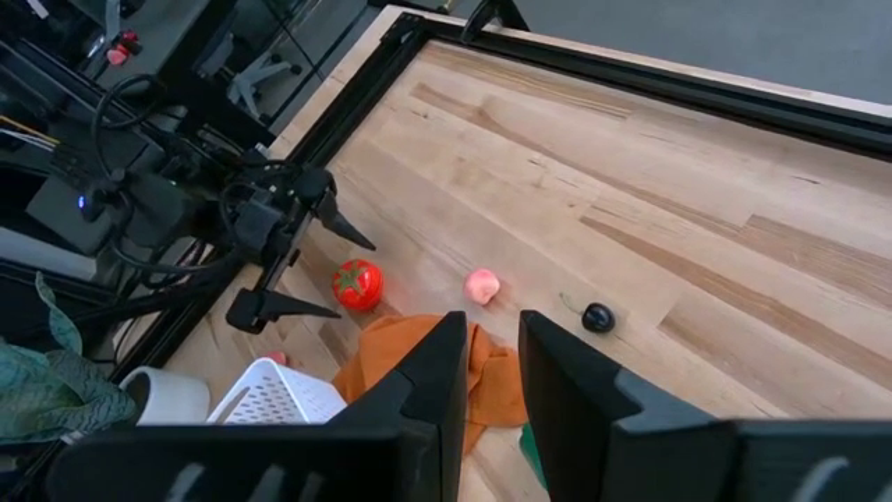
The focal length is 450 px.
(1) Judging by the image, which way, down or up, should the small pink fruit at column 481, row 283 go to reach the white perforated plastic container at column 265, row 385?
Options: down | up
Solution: down
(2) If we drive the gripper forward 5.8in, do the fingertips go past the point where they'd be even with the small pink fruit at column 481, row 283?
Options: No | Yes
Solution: No
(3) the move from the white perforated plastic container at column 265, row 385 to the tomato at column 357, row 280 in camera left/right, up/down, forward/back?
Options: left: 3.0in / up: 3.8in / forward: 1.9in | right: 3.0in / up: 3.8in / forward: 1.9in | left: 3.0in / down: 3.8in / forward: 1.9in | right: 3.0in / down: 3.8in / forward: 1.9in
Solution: right: 3.0in / up: 3.8in / forward: 1.9in
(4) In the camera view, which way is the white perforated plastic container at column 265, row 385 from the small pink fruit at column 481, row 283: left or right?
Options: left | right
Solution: left
